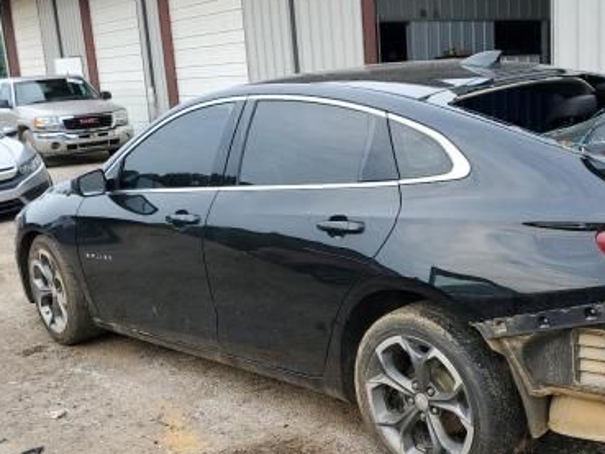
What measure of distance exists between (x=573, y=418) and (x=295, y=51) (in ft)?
37.3

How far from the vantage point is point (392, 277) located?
330 cm

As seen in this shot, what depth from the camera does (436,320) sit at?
3.23m

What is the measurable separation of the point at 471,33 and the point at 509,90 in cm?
1146

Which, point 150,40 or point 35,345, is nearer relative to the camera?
point 35,345

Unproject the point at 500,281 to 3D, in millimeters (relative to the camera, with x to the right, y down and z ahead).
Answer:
(702, 191, 2956)

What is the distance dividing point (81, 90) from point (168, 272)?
14.3 m

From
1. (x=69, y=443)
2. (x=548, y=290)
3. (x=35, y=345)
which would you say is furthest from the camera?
(x=35, y=345)

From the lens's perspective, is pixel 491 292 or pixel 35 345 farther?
pixel 35 345

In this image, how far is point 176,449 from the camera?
404 centimetres

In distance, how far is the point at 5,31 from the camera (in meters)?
27.2

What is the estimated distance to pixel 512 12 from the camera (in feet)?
49.8

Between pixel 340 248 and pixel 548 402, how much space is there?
105 centimetres

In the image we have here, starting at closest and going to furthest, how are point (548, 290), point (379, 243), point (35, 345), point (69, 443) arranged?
point (548, 290)
point (379, 243)
point (69, 443)
point (35, 345)

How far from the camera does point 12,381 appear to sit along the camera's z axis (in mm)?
5252

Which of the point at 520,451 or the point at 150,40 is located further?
the point at 150,40

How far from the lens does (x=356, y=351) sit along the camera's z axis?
12.1ft

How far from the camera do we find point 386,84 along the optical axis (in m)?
3.78

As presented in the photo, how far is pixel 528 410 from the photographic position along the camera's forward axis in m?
3.04

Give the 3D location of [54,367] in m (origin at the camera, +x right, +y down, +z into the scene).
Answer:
(-1.51, 0.87, 5.39)

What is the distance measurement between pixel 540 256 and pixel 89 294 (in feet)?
10.6

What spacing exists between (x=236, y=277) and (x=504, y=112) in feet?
4.80

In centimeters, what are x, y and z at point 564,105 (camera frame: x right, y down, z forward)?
(127, -59, 404)
